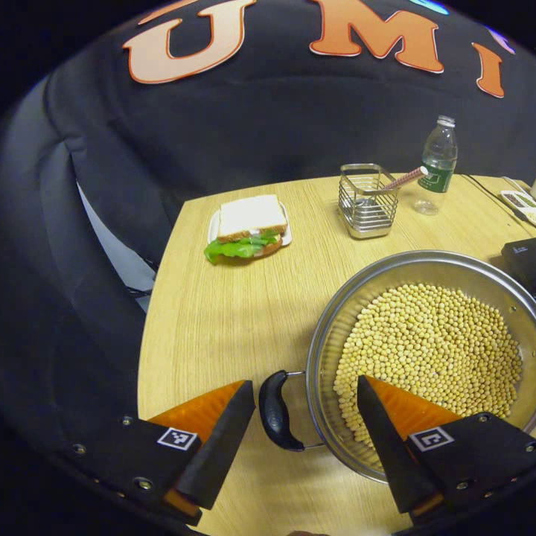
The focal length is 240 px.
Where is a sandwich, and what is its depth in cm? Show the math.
Position in the image: (253, 224)
Opposite edges: (218, 231), (287, 222)
Size in pixels = sqrt((287 - 218)^2 + (231 - 222)^2) = 70 px
Real size ≈ 10.2 cm
Depth = focal length * real size / size in pixels = 240 * 10.2 / 70 = 35.0 cm
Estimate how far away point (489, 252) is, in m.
0.33
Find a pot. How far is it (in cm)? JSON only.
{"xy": [445, 269], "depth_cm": 23.5}
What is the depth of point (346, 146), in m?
0.48
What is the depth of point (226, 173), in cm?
51.4
